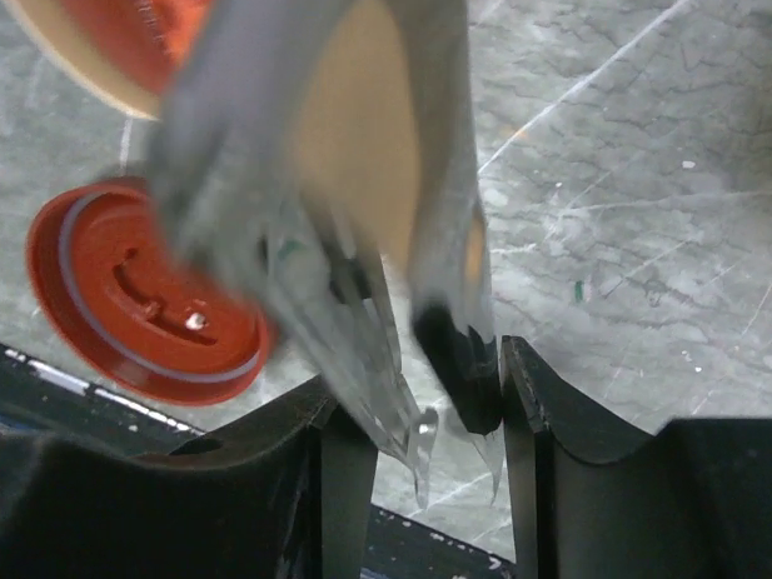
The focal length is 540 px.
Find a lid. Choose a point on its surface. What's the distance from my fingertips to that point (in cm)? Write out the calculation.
Where the fingertips would meet: pixel (445, 344), depth: about 14.9 cm
Lid: pixel (167, 335), depth: about 26.7 cm
Ahead = object depth - fingertip depth = 26.7 - 14.9 = 11.8 cm
Right of the fingertips: about -14.3 cm
Down from the fingertips: about 1.1 cm
Distance = sqrt(ahead^2 + right^2 + down^2) = sqrt(11.8^2 + (-14.3)^2 + 1.1^2) = 18.6 cm
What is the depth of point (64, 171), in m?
0.24
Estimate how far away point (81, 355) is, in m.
0.27
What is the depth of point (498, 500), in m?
0.30
